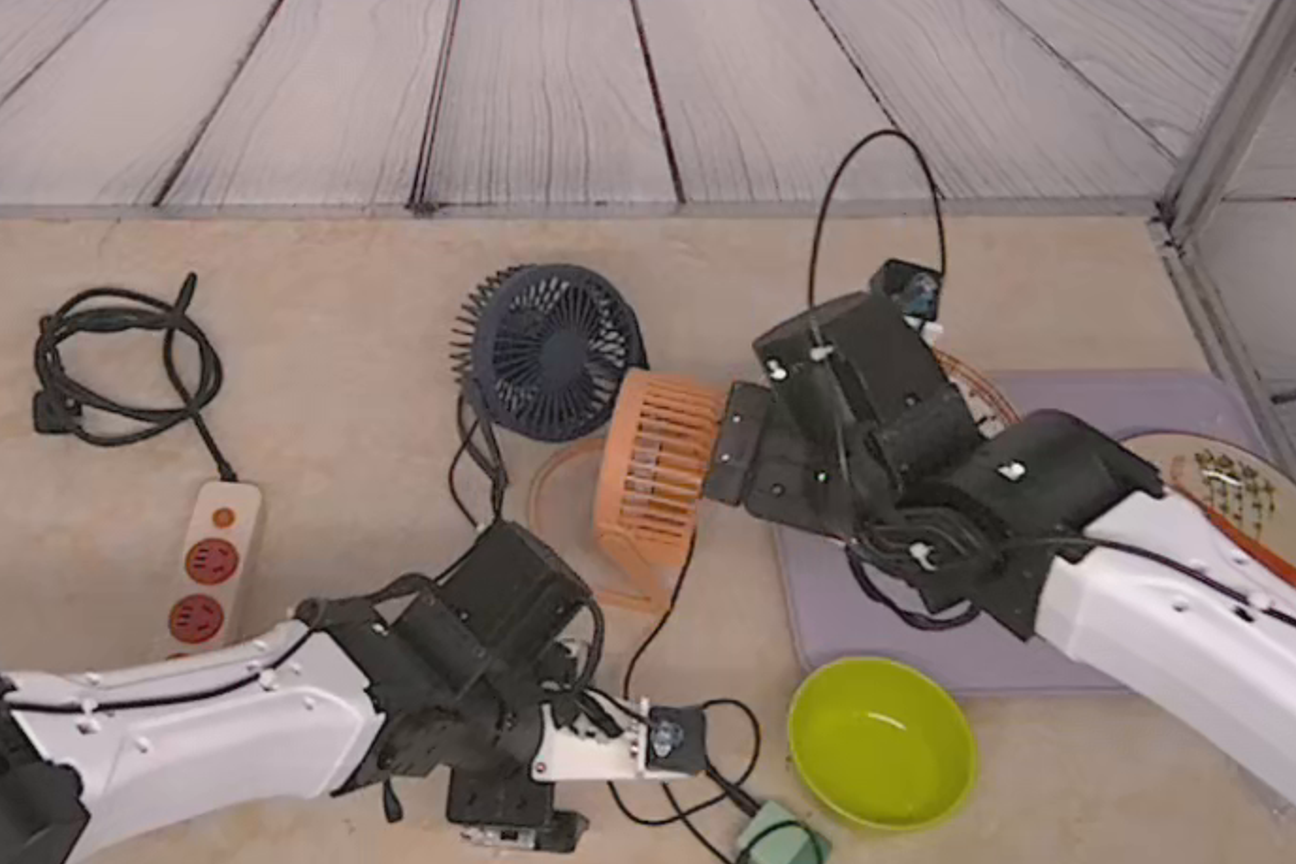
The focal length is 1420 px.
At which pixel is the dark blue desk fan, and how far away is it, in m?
(543, 351), 1.019 m
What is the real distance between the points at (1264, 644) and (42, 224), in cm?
99.8
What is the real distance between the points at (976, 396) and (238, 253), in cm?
60.7
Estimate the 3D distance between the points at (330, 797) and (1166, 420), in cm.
76.3
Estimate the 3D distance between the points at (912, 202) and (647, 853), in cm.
65.1
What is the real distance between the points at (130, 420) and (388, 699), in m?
0.50
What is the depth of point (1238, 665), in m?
0.49
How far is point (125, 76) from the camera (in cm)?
116.4
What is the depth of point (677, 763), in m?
0.74
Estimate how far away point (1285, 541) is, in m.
1.00
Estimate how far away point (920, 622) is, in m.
0.64
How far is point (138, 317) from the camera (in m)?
1.13
